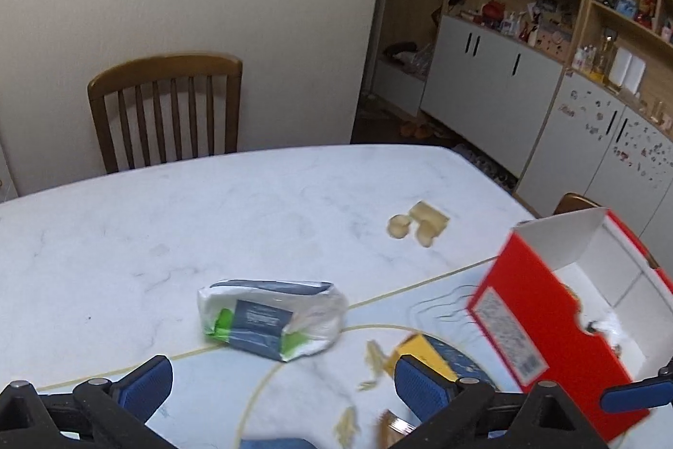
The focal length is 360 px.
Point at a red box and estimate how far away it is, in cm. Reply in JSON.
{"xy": [586, 255], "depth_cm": 40.6}
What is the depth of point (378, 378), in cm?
28.9
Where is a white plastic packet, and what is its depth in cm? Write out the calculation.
Pixel: (278, 320)
Opposite edges: (200, 318), (343, 322)
Span in pixels = sqrt((343 - 200)**2 + (322 - 318)**2) = 143 px
Physical span ~ 11.4 cm
Depth = focal length * physical span / span in pixels = 360 * 11.4 / 143 = 28.7 cm
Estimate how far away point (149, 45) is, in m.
0.854
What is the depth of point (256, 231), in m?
0.402
